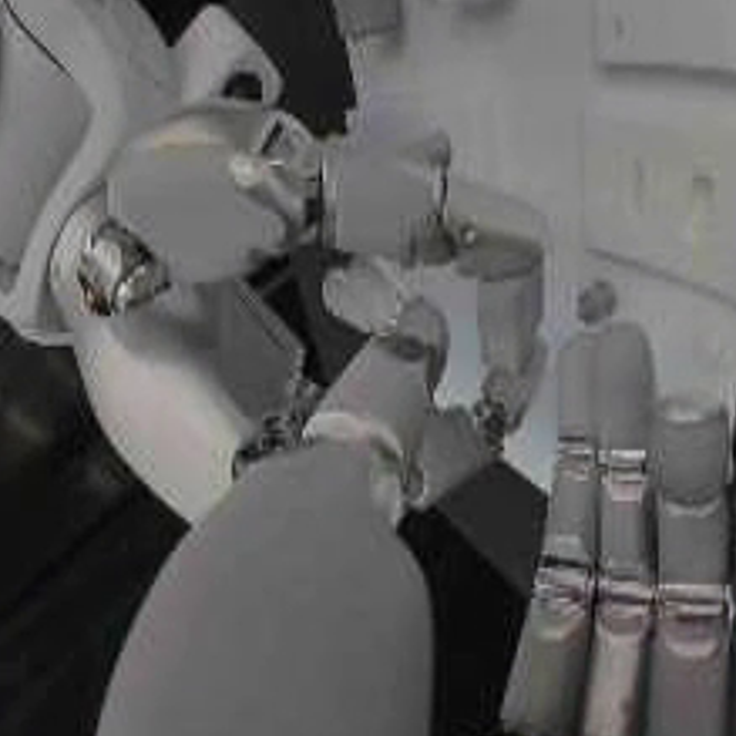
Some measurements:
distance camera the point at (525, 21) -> 18.8 cm.
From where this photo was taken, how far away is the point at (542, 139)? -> 20.4 cm.
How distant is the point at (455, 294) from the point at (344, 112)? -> 17.1 cm.
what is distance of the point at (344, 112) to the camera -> 38.0 cm.
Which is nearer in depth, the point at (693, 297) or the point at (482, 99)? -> The point at (693, 297).
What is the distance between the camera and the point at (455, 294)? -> 31.4 cm.
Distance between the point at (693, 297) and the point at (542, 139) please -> 9.4 cm.
